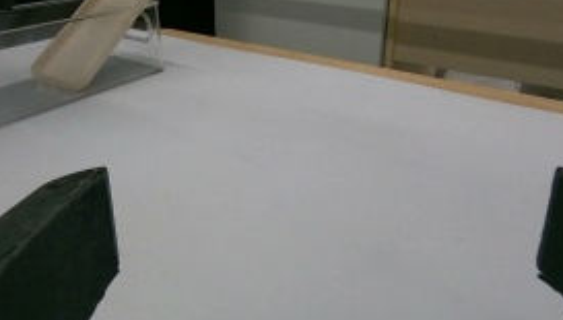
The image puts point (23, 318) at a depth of 63 mm.
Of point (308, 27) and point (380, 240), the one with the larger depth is point (308, 27).
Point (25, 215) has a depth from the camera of 72 mm.
